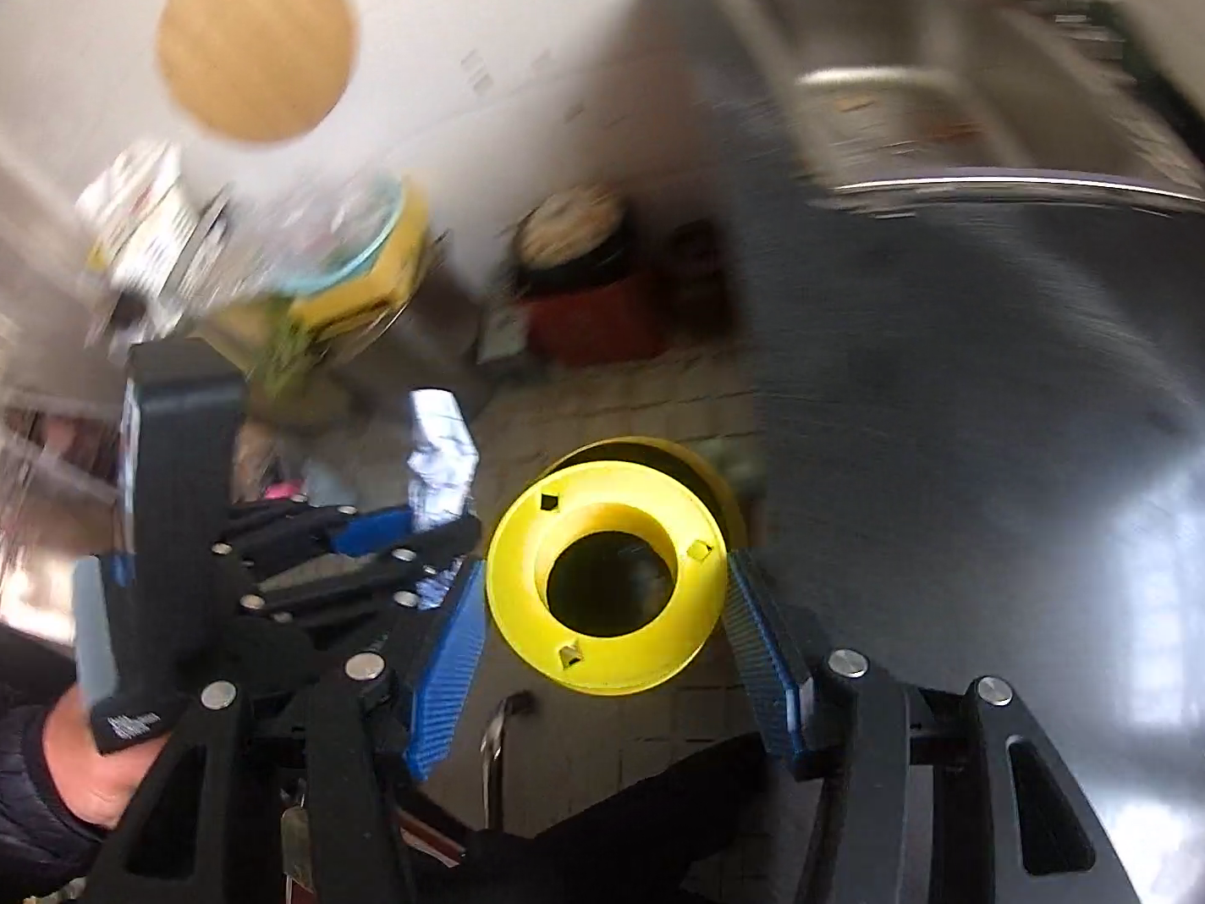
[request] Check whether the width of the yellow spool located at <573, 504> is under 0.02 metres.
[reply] No
